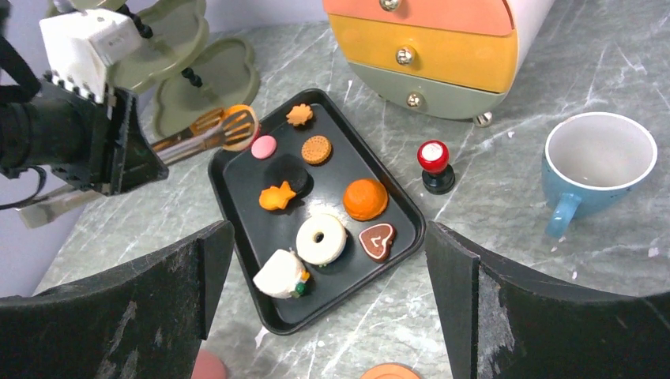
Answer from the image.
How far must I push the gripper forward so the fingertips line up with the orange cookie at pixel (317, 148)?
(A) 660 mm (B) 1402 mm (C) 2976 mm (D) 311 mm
(D)
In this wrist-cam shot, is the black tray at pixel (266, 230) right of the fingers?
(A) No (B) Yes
(A)
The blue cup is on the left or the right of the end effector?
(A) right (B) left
(A)
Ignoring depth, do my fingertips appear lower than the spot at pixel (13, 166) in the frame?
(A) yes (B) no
(A)
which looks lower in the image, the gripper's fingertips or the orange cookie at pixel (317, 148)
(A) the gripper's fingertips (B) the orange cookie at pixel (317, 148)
(A)
